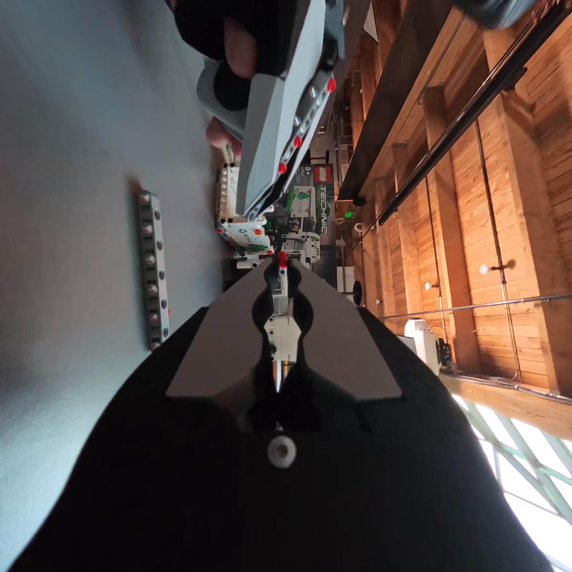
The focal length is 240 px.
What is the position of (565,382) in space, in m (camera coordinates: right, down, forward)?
(2.477, 0.857, 2.128)

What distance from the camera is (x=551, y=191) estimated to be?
2411 mm

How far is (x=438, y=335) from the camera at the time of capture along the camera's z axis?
4151 mm

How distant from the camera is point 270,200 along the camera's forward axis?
0.15m

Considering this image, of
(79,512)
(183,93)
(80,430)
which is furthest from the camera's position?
(183,93)

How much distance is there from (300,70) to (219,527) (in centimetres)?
15.8

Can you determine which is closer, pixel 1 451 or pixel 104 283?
pixel 1 451

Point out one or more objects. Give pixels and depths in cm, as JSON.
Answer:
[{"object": "small red pin", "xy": [282, 259], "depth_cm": 13.6}]

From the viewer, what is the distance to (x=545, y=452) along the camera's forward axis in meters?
3.94

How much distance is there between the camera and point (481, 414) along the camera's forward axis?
4.91m

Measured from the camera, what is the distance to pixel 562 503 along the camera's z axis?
349.7cm

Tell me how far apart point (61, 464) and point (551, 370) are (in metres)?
3.31

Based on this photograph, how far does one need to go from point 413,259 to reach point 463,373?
2.46 m

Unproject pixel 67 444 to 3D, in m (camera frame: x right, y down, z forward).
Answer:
(-0.075, 0.055, 0.083)

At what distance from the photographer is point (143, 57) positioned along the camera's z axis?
0.13 meters

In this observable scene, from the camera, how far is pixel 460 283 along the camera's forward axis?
355.9 centimetres

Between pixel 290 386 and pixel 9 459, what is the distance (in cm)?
8.2

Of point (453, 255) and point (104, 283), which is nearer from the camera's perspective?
point (104, 283)
